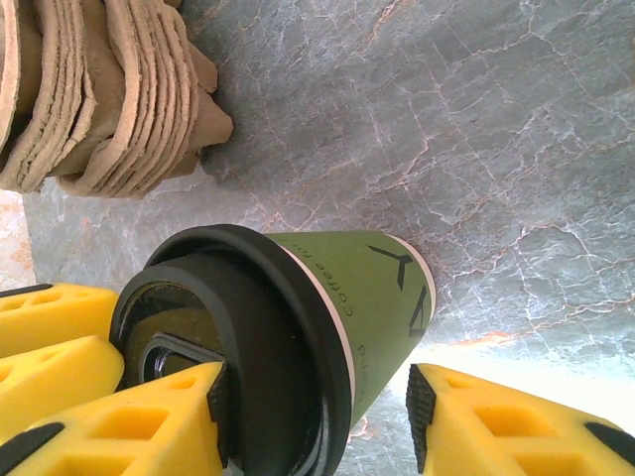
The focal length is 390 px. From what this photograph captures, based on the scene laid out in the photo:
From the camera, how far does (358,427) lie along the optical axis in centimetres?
22.6

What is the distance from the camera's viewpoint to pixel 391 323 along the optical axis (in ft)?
0.438

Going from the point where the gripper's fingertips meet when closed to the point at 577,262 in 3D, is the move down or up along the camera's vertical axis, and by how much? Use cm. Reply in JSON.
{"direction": "up", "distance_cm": 2.4}

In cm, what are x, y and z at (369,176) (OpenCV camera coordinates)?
(2.5, -3.1, 20.3)

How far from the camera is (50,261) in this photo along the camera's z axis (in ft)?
1.543

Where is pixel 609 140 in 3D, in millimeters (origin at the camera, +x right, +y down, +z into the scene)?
(107, -35, 143)

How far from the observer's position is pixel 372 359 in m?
0.117

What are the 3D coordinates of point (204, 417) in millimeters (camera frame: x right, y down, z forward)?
(-21, 33, 70)

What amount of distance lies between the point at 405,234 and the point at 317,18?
4.98 inches

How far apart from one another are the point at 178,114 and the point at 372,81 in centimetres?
9.9

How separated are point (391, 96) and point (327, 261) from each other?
0.108 metres

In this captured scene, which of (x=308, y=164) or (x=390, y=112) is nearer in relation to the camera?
(x=390, y=112)

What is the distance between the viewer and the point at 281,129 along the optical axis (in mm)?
234

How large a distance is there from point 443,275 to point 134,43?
18.1 cm

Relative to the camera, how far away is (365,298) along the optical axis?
122mm

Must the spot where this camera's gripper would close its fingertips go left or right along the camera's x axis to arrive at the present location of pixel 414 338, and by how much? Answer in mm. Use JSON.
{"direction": "right", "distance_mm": 38}

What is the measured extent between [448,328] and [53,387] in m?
0.158

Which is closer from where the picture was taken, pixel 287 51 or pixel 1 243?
pixel 287 51

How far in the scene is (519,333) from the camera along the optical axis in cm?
16.9

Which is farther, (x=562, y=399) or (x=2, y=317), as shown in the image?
(x=562, y=399)

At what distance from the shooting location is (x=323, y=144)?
217 millimetres

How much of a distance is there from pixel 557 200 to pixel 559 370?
0.071 m

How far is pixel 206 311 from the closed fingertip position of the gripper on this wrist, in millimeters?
36

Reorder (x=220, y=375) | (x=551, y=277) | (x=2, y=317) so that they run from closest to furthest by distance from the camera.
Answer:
(x=220, y=375) < (x=2, y=317) < (x=551, y=277)

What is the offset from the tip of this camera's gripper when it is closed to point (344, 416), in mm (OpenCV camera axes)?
(6, 11, 5)

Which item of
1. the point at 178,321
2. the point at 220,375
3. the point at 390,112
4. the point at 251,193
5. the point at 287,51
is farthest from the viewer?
the point at 251,193

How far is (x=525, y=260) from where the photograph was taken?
0.539ft
